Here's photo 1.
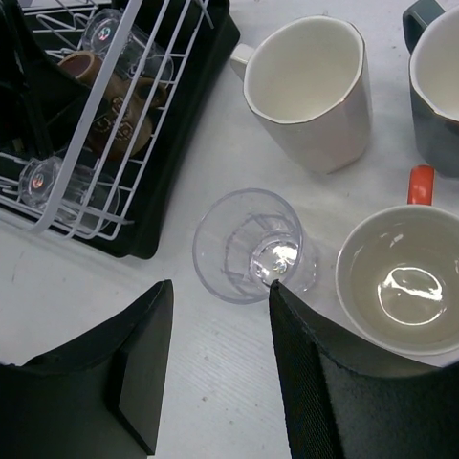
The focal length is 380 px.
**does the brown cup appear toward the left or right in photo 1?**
left

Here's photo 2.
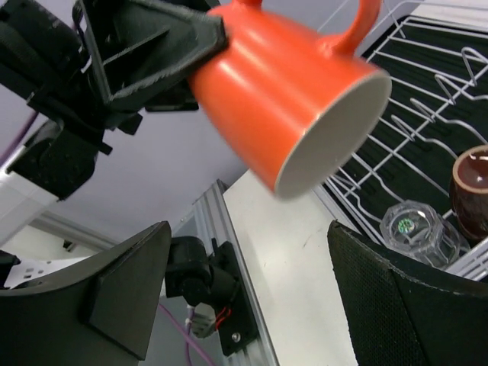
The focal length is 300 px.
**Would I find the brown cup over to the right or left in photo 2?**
right

